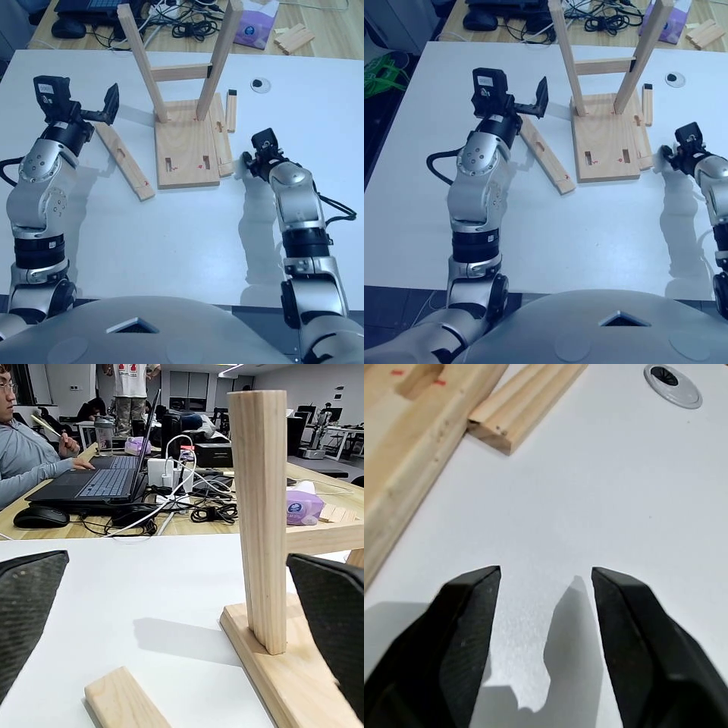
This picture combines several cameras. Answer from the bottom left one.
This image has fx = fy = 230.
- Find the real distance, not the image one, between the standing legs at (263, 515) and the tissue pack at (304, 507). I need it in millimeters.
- Straight line: 432 millimeters.
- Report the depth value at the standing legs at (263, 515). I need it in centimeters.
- Depth: 17 centimeters.
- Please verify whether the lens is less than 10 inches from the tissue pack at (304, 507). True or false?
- false
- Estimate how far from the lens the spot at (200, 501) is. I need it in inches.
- Close to 26 inches.
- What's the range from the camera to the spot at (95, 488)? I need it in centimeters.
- Its depth is about 66 centimeters.
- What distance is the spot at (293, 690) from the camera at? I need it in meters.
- Roughly 0.19 meters from the viewpoint.
